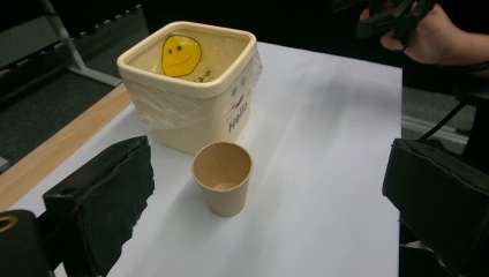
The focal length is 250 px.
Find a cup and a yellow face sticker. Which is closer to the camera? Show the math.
Cup: at (223, 162), depth: about 34.2 cm
Yellow face sticker: at (182, 51), depth: about 43.1 cm
Compare the depths: 34.2 < 43.1
Closer to the camera: cup
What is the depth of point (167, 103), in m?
0.330
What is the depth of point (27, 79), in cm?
172.5
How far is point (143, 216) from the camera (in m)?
0.339
